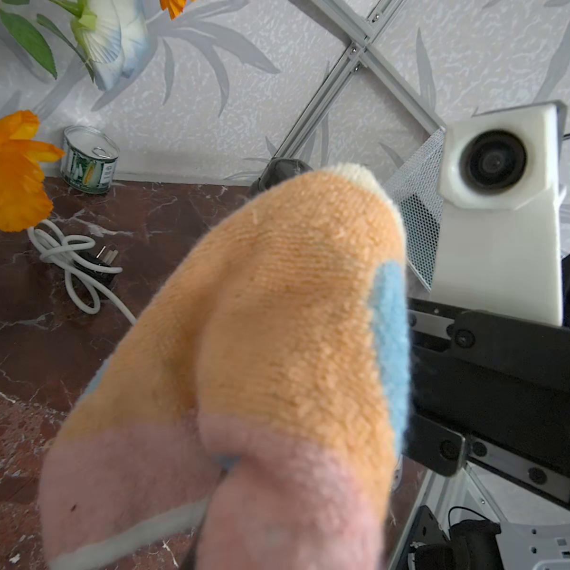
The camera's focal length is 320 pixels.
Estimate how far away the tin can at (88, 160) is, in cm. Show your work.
Real size ≈ 9.8 cm
Edge pixels: (85, 192), (92, 127)
Size in the image = √((92 − 85)² + (192 − 127)²) = 65 px
Depth = focal length × real size / size in the image = 320 × 9.8 / 65 = 48.2 cm
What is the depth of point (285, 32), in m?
0.584
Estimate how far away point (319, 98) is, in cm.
75.5
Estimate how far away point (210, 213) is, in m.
0.673
